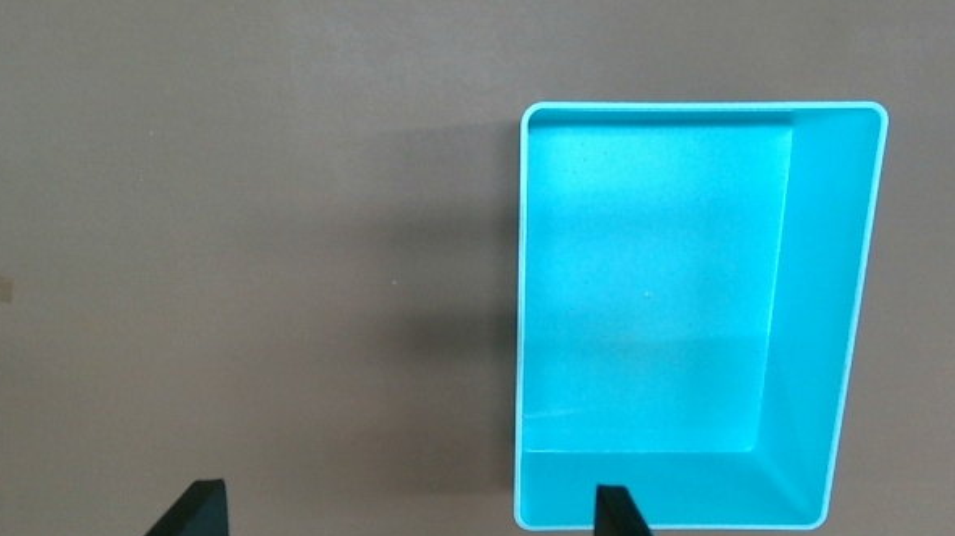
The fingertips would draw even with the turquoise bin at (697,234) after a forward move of 36.7 cm.
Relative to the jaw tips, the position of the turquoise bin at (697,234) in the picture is higher.
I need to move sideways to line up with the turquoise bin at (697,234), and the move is 21.5 cm to the right.
